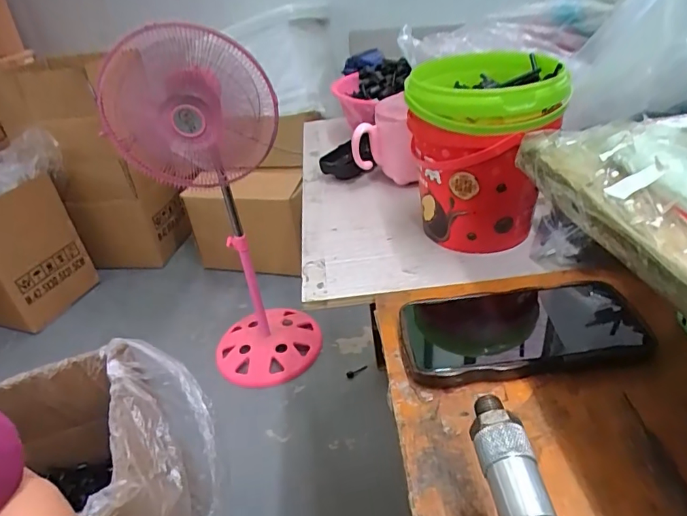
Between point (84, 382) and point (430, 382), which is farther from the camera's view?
point (84, 382)

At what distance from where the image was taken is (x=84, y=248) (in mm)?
1769

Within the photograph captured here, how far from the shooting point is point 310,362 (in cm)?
133.1

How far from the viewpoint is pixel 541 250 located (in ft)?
1.407

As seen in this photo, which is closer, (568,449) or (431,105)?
(568,449)

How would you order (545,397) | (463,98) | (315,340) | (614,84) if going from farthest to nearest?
1. (315,340)
2. (614,84)
3. (463,98)
4. (545,397)

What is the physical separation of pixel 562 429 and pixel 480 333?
23.5 centimetres

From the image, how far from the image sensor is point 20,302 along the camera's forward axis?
1597mm

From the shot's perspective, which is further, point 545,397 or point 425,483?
point 545,397

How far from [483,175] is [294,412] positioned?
0.962 meters

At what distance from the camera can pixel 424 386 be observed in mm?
327

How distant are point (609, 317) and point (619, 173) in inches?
10.96

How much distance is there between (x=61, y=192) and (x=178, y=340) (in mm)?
704

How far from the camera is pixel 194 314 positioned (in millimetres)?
1649

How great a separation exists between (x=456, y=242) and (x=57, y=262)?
5.385 feet

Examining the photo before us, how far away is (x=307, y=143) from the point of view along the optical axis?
27.65 inches

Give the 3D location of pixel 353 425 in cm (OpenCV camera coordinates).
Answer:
(2.3, 39.4, 112.9)

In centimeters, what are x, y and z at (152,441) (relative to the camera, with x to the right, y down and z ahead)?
(-27.7, 26.6, 69.5)

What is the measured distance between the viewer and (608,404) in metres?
0.296

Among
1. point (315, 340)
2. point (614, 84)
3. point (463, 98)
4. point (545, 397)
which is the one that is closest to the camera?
point (545, 397)

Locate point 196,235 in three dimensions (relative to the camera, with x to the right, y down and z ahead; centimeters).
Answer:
(-56.1, -8.4, 182.2)

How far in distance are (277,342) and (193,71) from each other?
751 millimetres

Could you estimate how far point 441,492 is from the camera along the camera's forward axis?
0.269 metres
